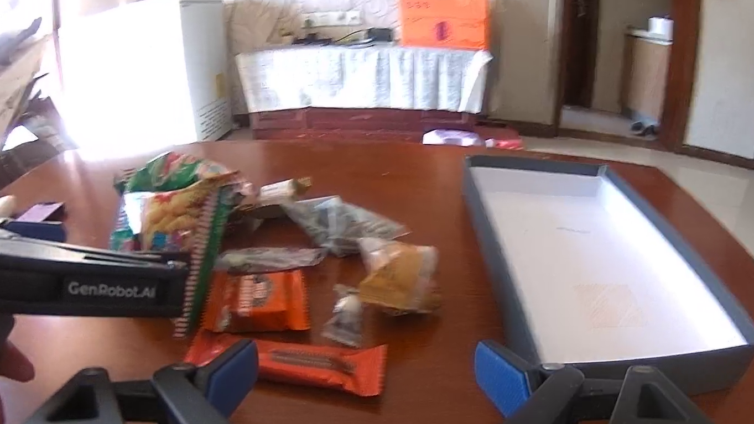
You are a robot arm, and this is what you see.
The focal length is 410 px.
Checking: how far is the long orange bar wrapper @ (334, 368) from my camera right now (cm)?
22.1 centimetres

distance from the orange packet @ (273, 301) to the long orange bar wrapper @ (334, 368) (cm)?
6.6 centimetres

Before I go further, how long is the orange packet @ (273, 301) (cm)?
6.8 centimetres

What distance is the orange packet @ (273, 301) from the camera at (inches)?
10.2 inches

